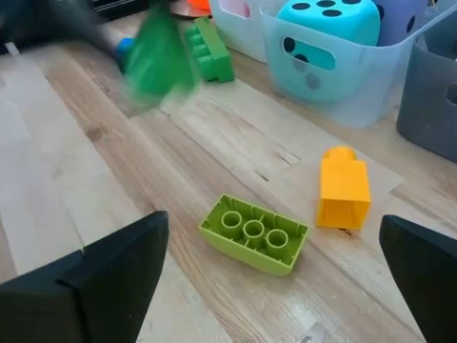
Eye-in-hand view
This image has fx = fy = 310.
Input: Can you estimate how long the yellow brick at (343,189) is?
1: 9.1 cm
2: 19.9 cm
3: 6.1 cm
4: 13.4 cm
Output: 3
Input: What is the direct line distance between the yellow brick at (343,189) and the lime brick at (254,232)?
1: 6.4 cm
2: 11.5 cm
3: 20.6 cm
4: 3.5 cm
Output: 1
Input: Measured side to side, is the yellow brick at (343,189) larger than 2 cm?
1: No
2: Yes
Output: 2
